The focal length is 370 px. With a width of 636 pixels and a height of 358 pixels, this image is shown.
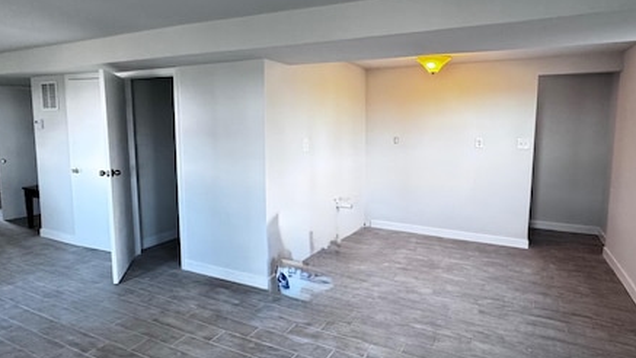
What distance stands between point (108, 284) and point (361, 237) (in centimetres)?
293

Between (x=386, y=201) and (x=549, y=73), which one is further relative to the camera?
(x=386, y=201)

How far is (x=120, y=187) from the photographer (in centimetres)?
378

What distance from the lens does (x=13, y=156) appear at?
20.4 feet

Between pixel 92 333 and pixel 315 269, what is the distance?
187cm

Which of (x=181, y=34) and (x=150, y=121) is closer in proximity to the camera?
(x=181, y=34)

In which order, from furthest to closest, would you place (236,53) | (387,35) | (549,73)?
1. (549,73)
2. (236,53)
3. (387,35)

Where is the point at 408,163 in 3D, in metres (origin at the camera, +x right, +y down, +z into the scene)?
(1.29, -0.23, 5.14)

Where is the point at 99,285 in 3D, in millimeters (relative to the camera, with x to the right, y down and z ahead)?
(-2063, 1006, 3675)

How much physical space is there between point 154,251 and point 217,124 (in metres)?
2.03

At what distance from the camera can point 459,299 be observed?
3.23 metres

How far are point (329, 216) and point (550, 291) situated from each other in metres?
2.42

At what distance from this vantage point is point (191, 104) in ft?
12.2

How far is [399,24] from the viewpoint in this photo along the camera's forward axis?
2.24 meters

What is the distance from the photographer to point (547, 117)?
16.6 ft

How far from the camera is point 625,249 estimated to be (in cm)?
344

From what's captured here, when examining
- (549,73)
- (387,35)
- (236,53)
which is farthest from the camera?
(549,73)

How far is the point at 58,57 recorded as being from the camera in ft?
12.8

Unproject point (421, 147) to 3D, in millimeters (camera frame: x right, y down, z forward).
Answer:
(1441, -442, 5010)

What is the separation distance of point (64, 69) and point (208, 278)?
2.68 metres

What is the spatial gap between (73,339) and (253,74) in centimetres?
244

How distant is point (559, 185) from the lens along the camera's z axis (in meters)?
5.14

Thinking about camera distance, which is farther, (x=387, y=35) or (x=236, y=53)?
(x=236, y=53)
